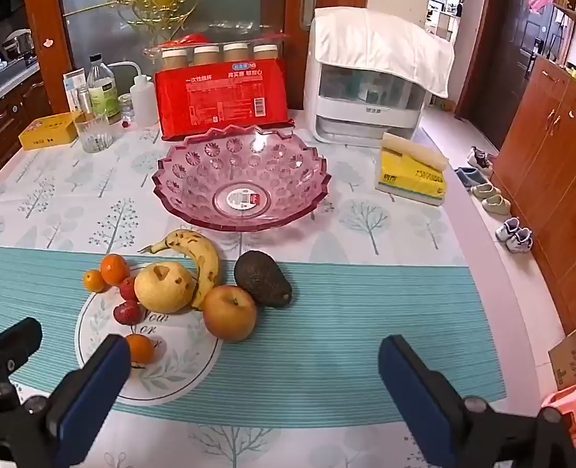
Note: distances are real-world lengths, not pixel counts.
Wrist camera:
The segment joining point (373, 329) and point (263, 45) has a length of 612 mm.
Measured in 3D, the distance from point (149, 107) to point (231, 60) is 234 mm.
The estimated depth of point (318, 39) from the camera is 494 mm.
